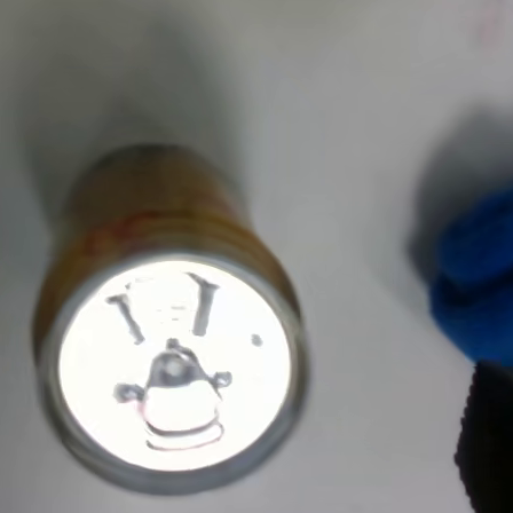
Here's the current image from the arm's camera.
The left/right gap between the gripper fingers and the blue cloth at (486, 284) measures 3.7 in right.
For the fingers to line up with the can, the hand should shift 0.1 in left.
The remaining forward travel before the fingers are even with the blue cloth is 3.4 in.
